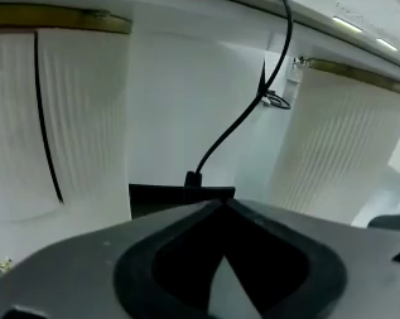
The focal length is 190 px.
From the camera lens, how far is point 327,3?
2.506 metres

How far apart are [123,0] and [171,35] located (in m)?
0.515

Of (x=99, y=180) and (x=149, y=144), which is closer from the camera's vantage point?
(x=99, y=180)

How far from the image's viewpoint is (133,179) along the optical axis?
0.826 meters

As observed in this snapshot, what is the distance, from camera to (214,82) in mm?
642

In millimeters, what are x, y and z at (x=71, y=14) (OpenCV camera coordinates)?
(-143, -143, 144)

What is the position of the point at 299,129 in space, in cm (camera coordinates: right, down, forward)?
(23.6, -6.4, 41.4)

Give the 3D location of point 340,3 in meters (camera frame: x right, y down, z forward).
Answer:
(3.208, -3.361, 2.681)

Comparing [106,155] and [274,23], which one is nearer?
[274,23]

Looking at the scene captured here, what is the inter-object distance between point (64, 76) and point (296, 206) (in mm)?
527

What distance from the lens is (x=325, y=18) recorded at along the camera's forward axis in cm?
11.3

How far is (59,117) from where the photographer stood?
0.648ft

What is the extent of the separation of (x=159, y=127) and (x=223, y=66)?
1.089ft

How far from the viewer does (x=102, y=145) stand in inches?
11.45

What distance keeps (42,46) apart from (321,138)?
0.478m

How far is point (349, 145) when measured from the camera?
0.323 meters

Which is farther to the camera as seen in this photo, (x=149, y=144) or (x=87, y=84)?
(x=149, y=144)

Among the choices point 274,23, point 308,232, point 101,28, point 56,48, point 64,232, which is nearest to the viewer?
point 308,232

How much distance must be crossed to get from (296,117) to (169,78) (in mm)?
429

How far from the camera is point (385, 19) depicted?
240.7cm

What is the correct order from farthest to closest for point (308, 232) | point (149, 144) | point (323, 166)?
point (149, 144)
point (323, 166)
point (308, 232)

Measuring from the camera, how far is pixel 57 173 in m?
0.227

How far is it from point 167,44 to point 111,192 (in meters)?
0.473
